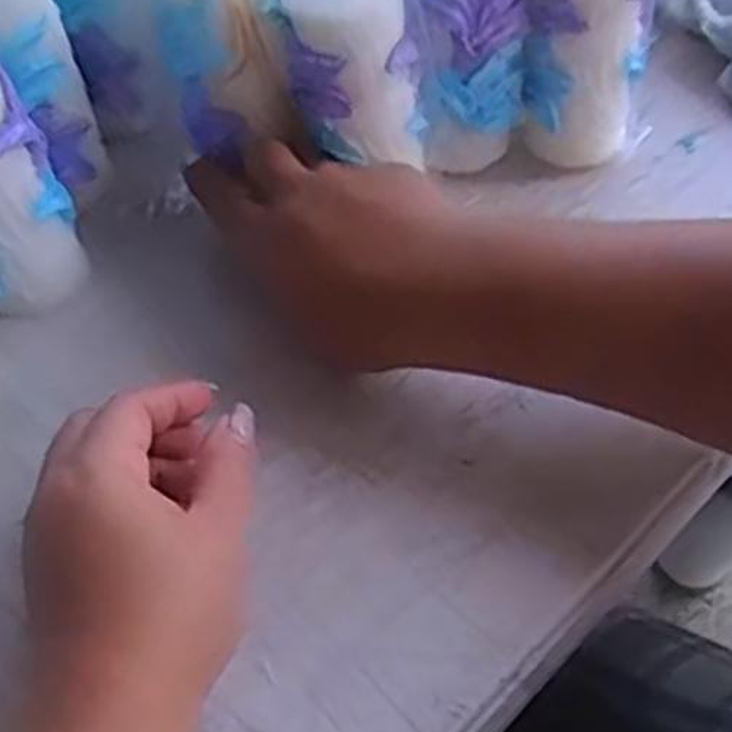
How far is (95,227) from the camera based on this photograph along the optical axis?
18.50 inches

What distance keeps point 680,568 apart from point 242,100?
2.851ft

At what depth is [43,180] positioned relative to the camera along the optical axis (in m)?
0.42

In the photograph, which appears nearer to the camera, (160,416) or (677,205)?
(160,416)

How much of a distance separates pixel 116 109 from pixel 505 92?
0.570 ft

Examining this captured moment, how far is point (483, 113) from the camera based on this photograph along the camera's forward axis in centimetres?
45.6

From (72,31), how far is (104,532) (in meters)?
0.25

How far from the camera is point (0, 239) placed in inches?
16.11

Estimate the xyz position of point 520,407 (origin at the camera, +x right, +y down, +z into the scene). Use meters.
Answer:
(0.061, 0.017, 0.400)

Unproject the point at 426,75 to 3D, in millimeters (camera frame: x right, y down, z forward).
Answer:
(26, -121, 430)

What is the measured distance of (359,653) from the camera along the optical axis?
0.34m

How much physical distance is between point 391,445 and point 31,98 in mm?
199

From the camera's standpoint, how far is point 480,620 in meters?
0.35

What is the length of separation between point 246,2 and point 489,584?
24.4 centimetres

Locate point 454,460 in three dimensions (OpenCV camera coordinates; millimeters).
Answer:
(34, 36, 386)

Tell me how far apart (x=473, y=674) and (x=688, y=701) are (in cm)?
19.1

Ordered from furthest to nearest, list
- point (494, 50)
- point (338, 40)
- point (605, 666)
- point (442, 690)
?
point (605, 666) → point (494, 50) → point (338, 40) → point (442, 690)

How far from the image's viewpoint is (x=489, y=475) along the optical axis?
381 millimetres

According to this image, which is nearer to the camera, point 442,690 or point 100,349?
point 442,690

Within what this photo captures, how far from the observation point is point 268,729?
332 millimetres

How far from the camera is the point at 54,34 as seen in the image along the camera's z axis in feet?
1.39

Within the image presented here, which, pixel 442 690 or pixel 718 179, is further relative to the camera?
pixel 718 179

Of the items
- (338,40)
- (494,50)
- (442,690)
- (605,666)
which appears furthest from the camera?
(605,666)
